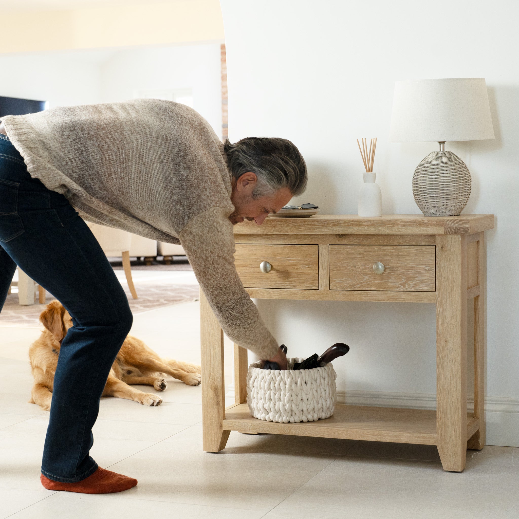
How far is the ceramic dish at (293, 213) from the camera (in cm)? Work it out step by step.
Opposite edges: (269, 214), (317, 212)
True size ≈ 14.9 cm
Size in pixels = √((317 − 269)² + (214 − 212)²) = 48 px
Focal length ≈ 690 px
Distance = focal length × true size / size in pixels = 690 × 14.9 / 48 = 214.2 cm
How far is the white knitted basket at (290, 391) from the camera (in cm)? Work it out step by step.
Opposite edges: (246, 391), (336, 391)
True size ≈ 26.6 cm
Size in pixels = 336 − 246 = 90 px
Distance = focal length × true size / size in pixels = 690 × 26.6 / 90 = 203.9 cm
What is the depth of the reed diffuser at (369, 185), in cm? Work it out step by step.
Opposite edges: (372, 138), (373, 216)
True size ≈ 24.2 cm
Size in pixels = √((373 − 372)² + (216 − 138)²) = 78 px
Distance = focal length × true size / size in pixels = 690 × 24.2 / 78 = 214.1 cm
